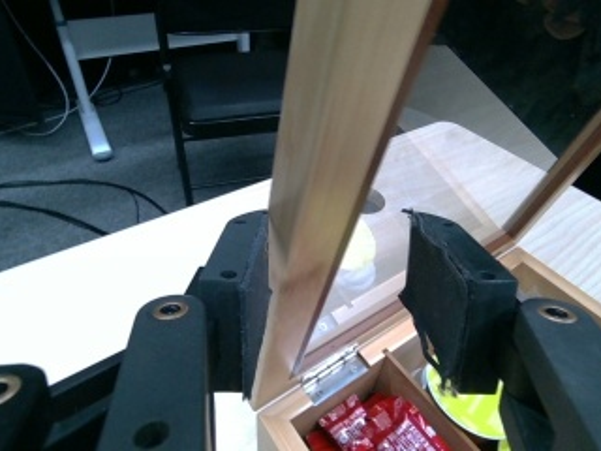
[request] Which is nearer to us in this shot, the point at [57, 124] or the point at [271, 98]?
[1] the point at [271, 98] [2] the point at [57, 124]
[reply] 1
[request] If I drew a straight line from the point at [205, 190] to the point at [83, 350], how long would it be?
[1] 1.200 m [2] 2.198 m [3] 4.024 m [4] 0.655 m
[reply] 1
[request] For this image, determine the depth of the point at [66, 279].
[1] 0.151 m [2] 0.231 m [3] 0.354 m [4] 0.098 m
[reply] 3
